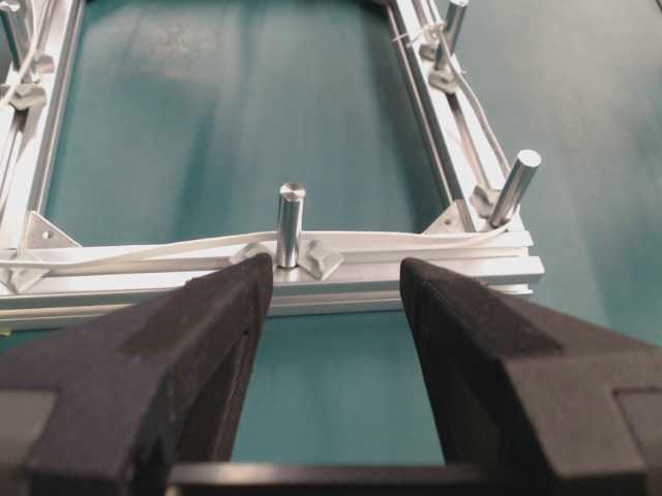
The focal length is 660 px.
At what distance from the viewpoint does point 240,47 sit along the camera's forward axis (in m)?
0.509

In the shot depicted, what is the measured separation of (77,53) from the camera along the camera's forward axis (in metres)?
0.484

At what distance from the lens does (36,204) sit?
0.368 meters

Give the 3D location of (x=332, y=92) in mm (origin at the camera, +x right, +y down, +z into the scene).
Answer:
(9, -111, 483)

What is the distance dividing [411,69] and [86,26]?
0.252m

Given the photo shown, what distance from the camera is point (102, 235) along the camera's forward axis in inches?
14.85

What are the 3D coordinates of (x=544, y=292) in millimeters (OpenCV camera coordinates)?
(130, 28, 382)

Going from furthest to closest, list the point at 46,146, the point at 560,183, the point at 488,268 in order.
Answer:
the point at 560,183, the point at 46,146, the point at 488,268

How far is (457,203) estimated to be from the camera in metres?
0.394

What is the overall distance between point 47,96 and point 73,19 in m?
0.106

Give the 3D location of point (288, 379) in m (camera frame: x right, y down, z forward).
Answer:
(-0.016, 0.068, 0.330)

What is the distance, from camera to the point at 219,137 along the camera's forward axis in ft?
1.444

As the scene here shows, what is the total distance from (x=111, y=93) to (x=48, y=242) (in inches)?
6.00

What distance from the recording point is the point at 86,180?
1.322ft

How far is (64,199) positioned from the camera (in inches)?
15.39

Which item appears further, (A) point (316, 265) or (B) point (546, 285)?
(B) point (546, 285)

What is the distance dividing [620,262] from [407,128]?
0.166 metres

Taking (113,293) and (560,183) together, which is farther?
(560,183)

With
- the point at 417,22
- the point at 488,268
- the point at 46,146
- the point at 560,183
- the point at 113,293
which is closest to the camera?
the point at 113,293

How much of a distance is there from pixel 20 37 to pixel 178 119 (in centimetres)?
10.8

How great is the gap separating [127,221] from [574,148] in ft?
1.022

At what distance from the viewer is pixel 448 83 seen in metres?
0.455
